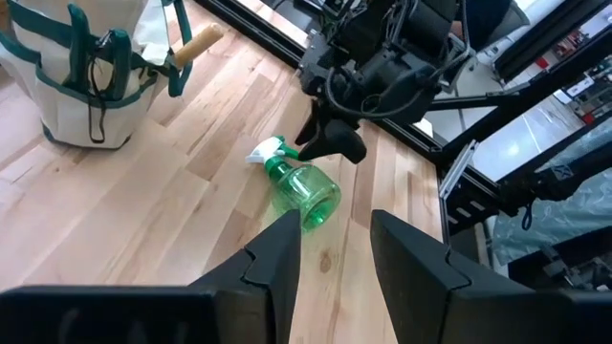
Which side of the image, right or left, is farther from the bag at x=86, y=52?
Right

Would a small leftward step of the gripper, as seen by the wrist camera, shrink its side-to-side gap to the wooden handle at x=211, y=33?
Yes

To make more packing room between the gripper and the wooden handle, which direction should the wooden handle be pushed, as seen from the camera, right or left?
Left

